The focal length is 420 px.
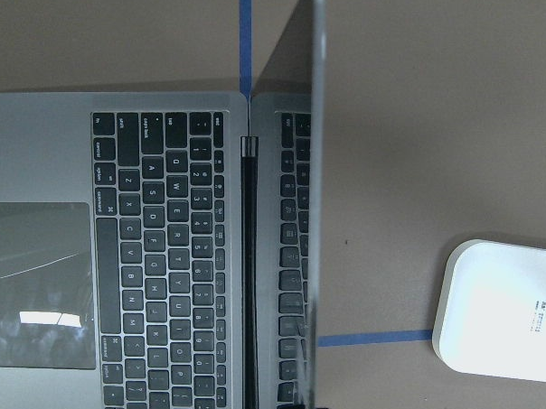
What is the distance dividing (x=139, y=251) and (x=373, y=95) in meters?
0.237

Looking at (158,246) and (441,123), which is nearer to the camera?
(158,246)

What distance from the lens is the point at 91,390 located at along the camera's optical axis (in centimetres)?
35.0

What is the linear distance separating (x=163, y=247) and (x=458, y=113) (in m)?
0.280

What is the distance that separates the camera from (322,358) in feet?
1.229

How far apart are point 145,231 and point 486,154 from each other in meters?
0.304

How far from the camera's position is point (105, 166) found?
1.106 ft

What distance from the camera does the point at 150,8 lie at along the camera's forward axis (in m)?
0.340

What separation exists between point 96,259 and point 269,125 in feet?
0.586

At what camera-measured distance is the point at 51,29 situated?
0.334 m

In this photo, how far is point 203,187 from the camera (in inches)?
13.51

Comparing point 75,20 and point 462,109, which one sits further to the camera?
point 462,109

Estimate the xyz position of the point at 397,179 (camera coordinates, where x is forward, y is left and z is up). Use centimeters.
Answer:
(36.9, -10.9, 2.2)

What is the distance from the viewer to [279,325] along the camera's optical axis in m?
0.352

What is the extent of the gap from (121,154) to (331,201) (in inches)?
7.01

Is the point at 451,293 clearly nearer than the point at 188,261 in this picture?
No

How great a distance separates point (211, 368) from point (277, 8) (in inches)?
12.07

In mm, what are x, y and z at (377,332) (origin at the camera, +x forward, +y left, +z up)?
(378, -94, -116)

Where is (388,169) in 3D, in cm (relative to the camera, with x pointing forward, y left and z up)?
(36.7, -10.1, 3.1)

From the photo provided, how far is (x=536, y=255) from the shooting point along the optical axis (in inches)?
14.78

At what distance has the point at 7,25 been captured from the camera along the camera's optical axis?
33.1 cm
